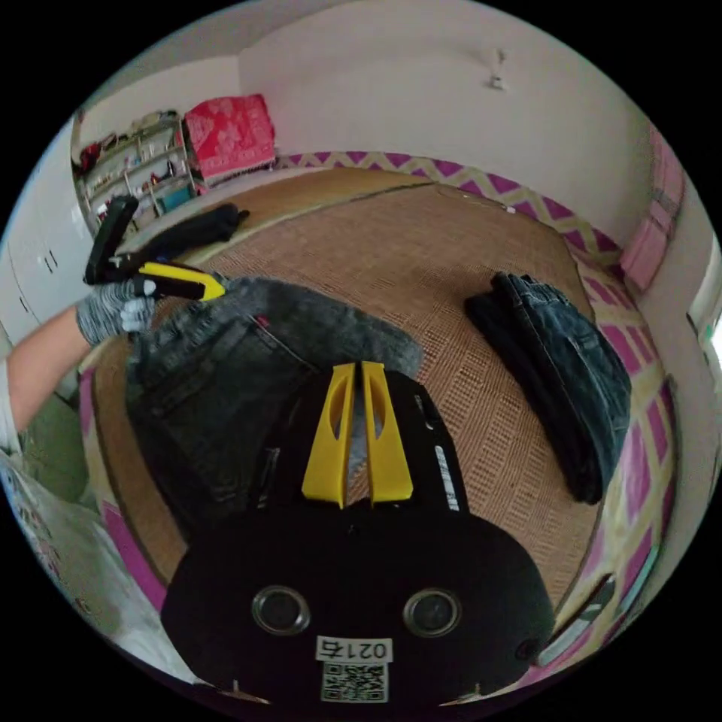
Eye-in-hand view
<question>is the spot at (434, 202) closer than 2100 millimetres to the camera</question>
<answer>yes</answer>
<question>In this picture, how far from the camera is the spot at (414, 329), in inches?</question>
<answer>Depth: 14.3 inches.</answer>
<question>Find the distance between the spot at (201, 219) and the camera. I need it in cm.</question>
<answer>Around 52.9 centimetres.</answer>
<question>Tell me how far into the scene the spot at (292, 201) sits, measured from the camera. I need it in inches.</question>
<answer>Estimated at 31.4 inches.</answer>
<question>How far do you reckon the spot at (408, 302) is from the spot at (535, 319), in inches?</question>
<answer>About 9.7 inches apart.</answer>
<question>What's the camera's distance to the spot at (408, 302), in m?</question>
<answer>Looks like 0.400 metres.</answer>
